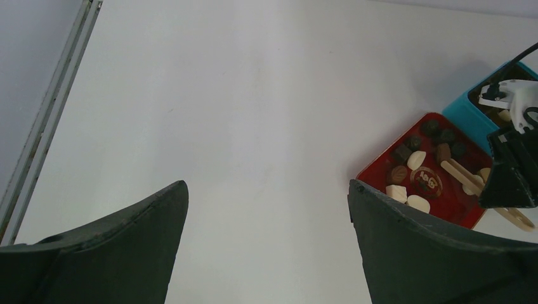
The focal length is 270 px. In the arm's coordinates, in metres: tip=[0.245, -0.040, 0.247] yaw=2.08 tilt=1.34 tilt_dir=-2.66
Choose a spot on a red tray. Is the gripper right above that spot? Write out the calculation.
Red tray: at (454, 206)
Going straight down, the gripper lands at: (247, 244)
Error right in the picture ≈ 0.324 m
Error up in the picture ≈ 0.061 m
Picture right, in the arm's axes = (cos(yaw), sin(yaw)) = (cos(2.08), sin(2.08)) = (-0.487, 0.873)
Picture up, in the arm's axes = (-sin(yaw), cos(yaw)) = (-0.873, -0.487)
Move = error right × picture right + error up × picture up = 0.324 × (-0.487, 0.873) + 0.061 × (-0.873, -0.487) = (-0.211, 0.253) m
Target = tip + move = (0.245, -0.040) + (-0.211, 0.253) = (0.034, 0.213) m
Length of the move = √((-0.211)² + 0.253²) = 0.329 m
Lined up (within 0.02 m)? 0.329 ≥ 0.02, so no
